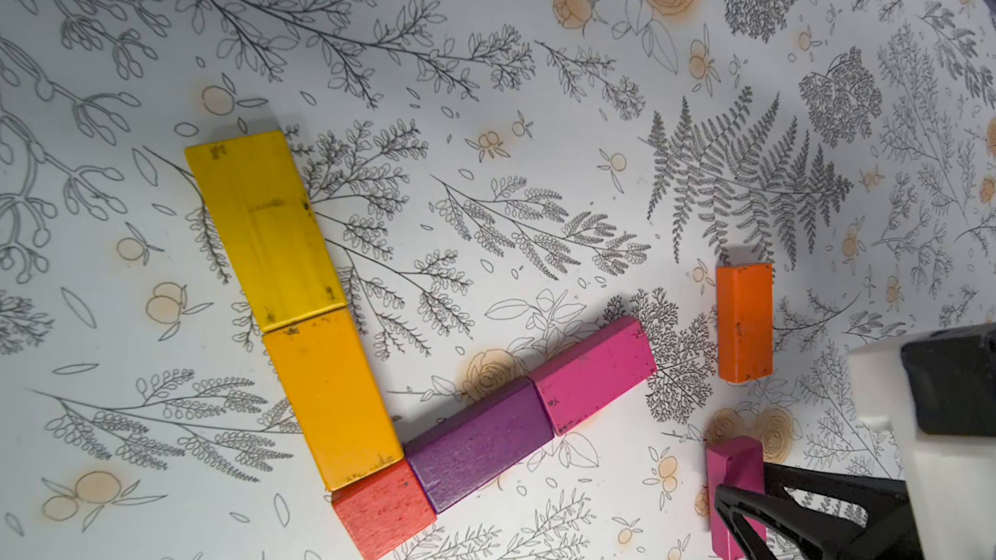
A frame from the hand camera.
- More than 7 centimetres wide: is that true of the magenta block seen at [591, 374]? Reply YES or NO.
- NO.
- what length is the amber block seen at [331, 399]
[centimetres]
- 6.0 centimetres.
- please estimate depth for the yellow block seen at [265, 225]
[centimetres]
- 15.6 centimetres.
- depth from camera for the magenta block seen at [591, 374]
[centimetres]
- 21.6 centimetres.
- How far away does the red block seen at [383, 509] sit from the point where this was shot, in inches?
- 7.2 inches.
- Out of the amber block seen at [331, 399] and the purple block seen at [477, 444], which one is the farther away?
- The purple block.
